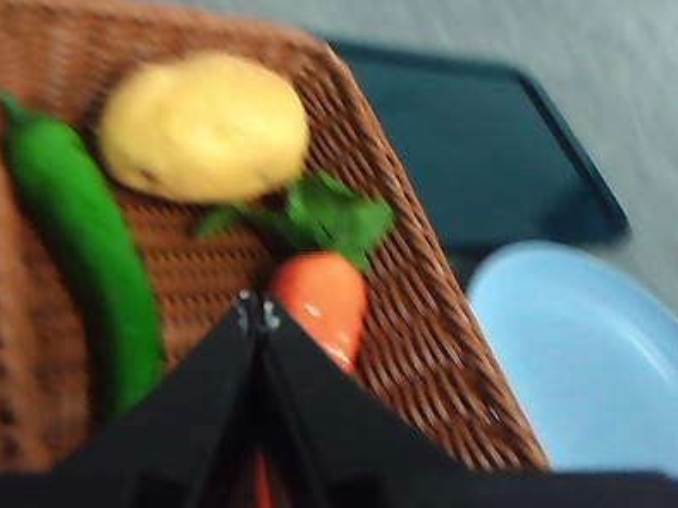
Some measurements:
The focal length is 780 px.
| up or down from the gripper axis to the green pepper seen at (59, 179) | down |
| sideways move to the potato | 2.1 centimetres to the left |
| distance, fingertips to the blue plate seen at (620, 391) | 37.9 centimetres |
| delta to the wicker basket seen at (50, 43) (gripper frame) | 8.8 centimetres to the left, 0.3 centimetres up, 22.3 centimetres forward |
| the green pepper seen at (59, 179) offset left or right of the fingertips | 7.5 centimetres to the left |
